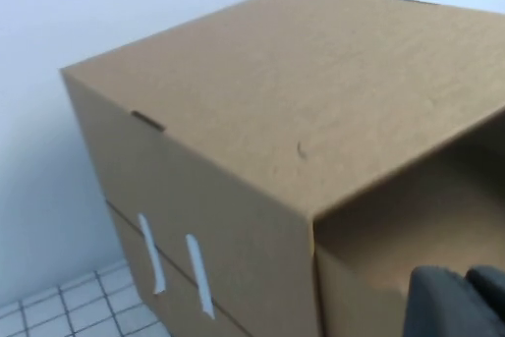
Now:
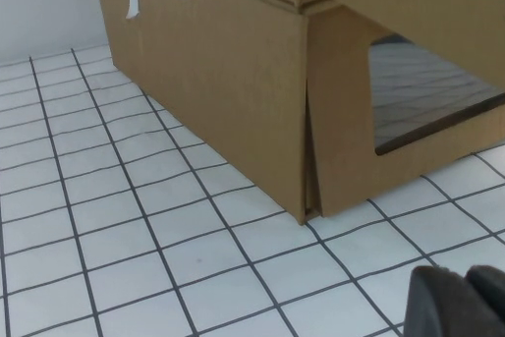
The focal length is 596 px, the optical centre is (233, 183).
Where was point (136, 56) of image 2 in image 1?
[163, 313]
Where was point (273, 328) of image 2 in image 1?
out of view
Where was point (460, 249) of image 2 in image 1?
out of view
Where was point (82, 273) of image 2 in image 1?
out of view
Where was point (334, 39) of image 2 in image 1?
out of view
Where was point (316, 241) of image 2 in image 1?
out of view
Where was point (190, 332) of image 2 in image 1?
out of view
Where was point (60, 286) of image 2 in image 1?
out of view
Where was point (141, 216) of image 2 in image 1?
out of view
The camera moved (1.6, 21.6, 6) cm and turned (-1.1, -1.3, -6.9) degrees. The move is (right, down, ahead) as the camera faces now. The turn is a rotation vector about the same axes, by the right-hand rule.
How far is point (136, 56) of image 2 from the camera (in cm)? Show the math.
Same point in image 1: (163, 313)
Lens distortion: small
Without the rotation = (163, 313) rotated by (1.1, 1.3, 6.9) degrees = (163, 292)
Parallax in y = 292 - 56 = 236 px
Pixels from centre = 292 - 183 = 109 px
Depth = (focal length * move down - pixels from centre * move ahead) / parallax = (596 * 21.6 - 109 * 6) / 236 = (12873.6 - 654) / 236 = 12219.6 / 236 = 51.8 cm
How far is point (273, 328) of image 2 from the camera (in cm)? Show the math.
Same point in image 1: out of view, so can't triangulate
Depth: about 28.5 cm
